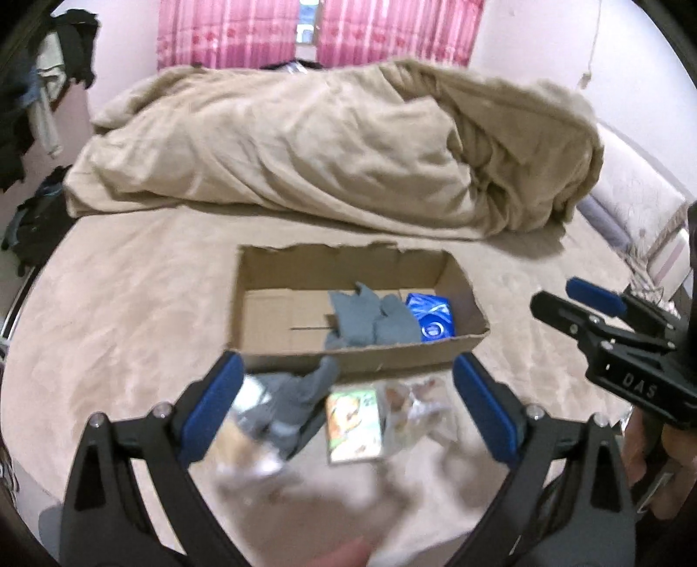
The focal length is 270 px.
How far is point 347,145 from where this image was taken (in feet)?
1.211

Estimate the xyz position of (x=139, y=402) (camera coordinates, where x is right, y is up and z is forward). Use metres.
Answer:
(-0.211, -0.122, 0.191)

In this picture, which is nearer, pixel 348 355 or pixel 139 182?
pixel 348 355

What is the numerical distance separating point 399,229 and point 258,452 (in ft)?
1.235

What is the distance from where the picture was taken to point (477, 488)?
19.3cm

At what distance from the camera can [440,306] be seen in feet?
1.006

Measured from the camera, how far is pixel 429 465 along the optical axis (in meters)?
0.208

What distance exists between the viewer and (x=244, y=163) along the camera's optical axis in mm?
366

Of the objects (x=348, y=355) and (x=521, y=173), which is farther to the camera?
(x=521, y=173)

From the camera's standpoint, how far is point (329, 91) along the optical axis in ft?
1.525

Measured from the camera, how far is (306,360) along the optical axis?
20.6 centimetres

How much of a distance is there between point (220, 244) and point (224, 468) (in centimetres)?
29.7

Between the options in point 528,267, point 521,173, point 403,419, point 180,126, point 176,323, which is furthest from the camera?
point 528,267

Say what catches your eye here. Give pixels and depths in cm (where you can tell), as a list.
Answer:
- clear crinkly bag (414, 410)
- beige bed (130, 305): 26.1 cm
- cardboard box (279, 279): 30.2 cm
- yellow-green cartoon carton (353, 425): 20.3 cm

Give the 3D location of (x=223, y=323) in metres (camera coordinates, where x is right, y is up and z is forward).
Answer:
(-0.138, -0.046, 0.276)

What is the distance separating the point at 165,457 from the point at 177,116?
50.5 cm

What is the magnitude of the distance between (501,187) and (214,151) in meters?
0.542

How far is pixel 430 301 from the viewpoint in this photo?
1.017ft
